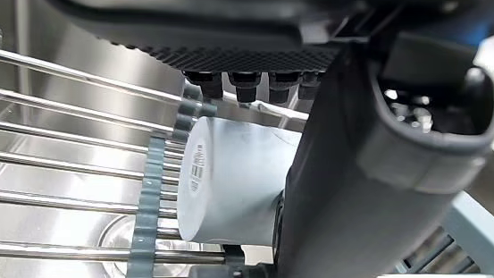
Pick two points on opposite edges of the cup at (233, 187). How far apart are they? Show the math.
True size ≈ 5.5 cm
Endpoints: (223, 243), (245, 123)
Apparent size = √((245 − 223)² + (243 − 123)²) = 122 px
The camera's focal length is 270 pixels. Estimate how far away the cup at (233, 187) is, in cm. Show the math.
Distance from the camera = focal length × true size ÷ apparent size = 270 × 5.5 ÷ 122 = 12.2 cm
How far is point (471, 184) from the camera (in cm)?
47.5
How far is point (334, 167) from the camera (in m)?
0.061
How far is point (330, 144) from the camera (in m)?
0.060
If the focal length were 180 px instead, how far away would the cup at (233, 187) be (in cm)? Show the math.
Distance from the camera = focal length × true size ÷ apparent size = 180 × 5.5 ÷ 122 = 8.1 cm
